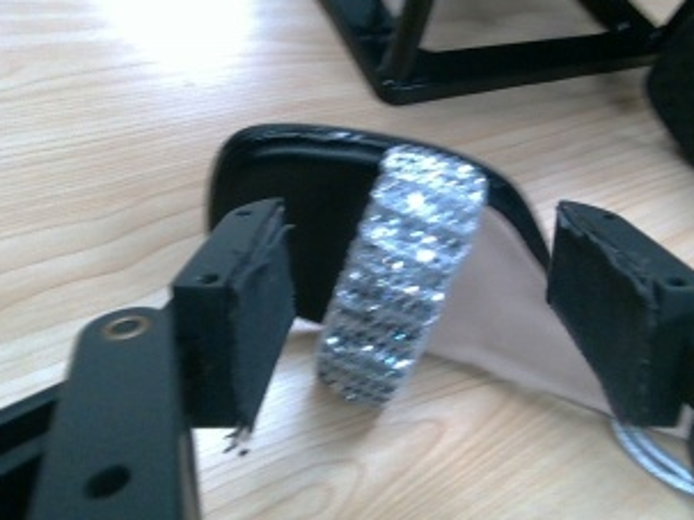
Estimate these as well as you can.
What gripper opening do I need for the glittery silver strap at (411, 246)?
28 mm
